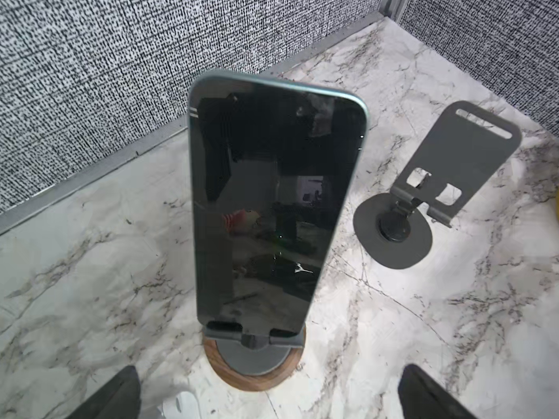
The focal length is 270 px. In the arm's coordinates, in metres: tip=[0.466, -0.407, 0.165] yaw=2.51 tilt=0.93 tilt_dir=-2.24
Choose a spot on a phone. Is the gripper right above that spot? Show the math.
Phone: at (277, 134)
Spot straight below the gripper: (258, 375)
Error right in the picture ~ 0.004 m
Error up in the picture ~ 0.082 m
Picture right, in the arm's axes = (cos(yaw), sin(yaw)) = (cos(2.51), sin(2.51)) = (-0.807, 0.590)
Picture up, in the arm's axes = (-sin(yaw), cos(yaw)) = (-0.590, -0.807)
Move = error right * picture right + error up * picture up = 0.004 * (-0.807, 0.590) + 0.082 * (-0.590, -0.807) = (-0.052, -0.064) m
New position = tip + move = (0.466, -0.407) + (-0.052, -0.064) = (0.414, -0.471) m
Distance to move = sqrt((-0.052)**2 + (-0.064)**2) = 0.082 m
Lined up (within 0.02 m)? 0.082 >= 0.02, so no
